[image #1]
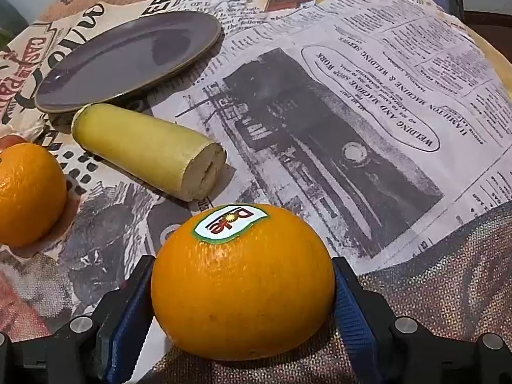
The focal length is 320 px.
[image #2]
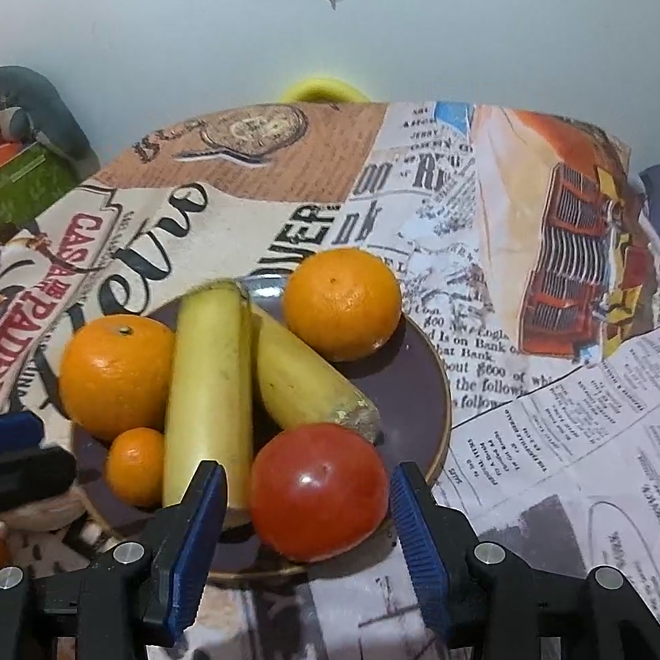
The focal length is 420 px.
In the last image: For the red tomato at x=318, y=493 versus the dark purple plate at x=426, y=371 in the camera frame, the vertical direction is down.
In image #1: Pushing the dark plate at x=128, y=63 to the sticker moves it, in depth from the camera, closer
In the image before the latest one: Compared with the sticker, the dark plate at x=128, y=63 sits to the left in the photo.
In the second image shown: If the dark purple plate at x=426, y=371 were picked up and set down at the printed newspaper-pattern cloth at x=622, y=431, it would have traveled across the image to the right.
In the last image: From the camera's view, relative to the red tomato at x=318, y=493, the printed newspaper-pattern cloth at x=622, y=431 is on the right.
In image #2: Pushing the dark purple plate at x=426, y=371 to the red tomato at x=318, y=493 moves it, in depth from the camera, closer
